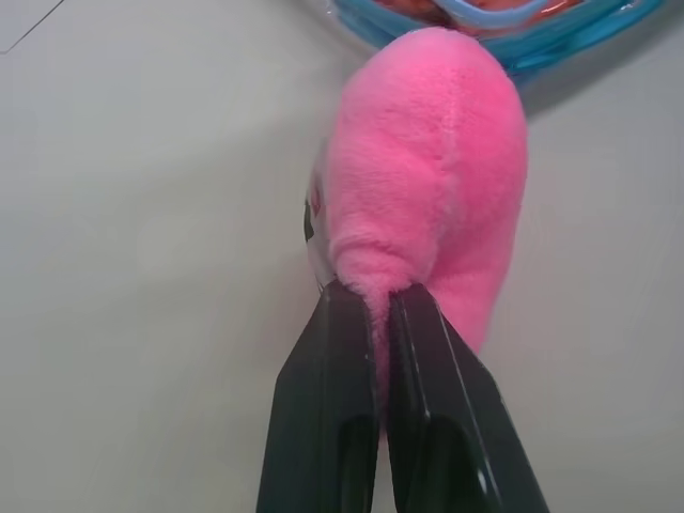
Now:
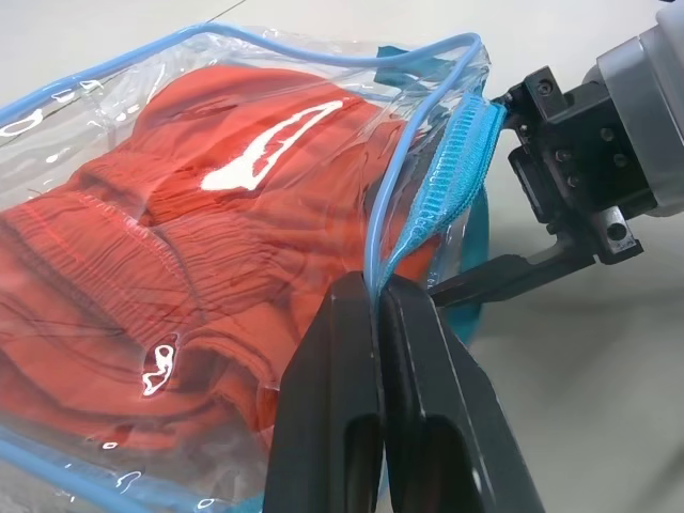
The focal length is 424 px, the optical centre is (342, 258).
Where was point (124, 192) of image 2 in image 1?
out of view
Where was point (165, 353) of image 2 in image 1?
out of view
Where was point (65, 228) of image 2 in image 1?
out of view
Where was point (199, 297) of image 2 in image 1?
out of view
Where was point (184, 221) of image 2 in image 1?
out of view
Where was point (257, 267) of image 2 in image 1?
out of view
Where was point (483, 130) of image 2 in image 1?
out of view
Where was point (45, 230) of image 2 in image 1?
out of view
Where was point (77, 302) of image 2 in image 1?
out of view
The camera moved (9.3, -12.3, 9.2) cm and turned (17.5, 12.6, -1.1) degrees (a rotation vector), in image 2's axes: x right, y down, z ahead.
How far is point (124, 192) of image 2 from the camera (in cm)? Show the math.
Match in image 1: out of view, so can't triangulate
Estimated depth ≈ 16.7 cm
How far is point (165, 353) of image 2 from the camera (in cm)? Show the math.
Match in image 1: out of view, so can't triangulate
Estimated depth ≈ 13.6 cm
